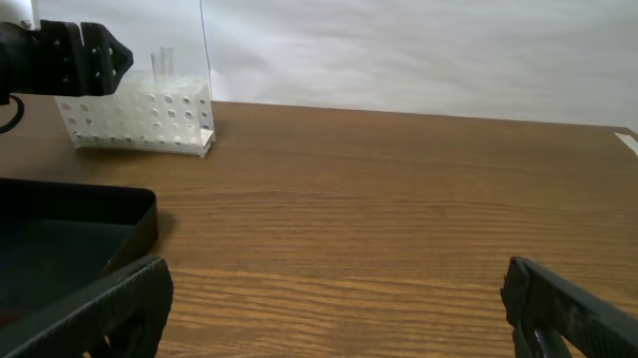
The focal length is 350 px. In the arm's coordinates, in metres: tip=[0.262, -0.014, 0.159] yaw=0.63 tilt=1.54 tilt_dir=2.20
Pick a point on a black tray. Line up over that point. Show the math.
Black tray: at (63, 231)
Going straight down, the gripper lands: below the picture
Gap right in the picture ≈ -0.258 m
Gap up in the picture ≈ 0.179 m
Picture right, in the arm's axes = (cos(yaw), sin(yaw)) = (cos(0.63), sin(0.63)) = (0.808, 0.589)
Picture up, in the arm's axes = (-sin(yaw), cos(yaw)) = (-0.589, 0.808)
Move = gap right × picture right + gap up × picture up = -0.258 × (0.808, 0.589) + 0.179 × (-0.589, 0.808) = (-0.314, -0.007) m
Goal = tip + move = (0.262, -0.014) + (-0.314, -0.007) = (-0.052, -0.021) m
Length of the move = √((-0.314)² + (-0.007)²) = 0.314 m
Already lined up (within 0.02 m)? 0.314 ≥ 0.02, so no
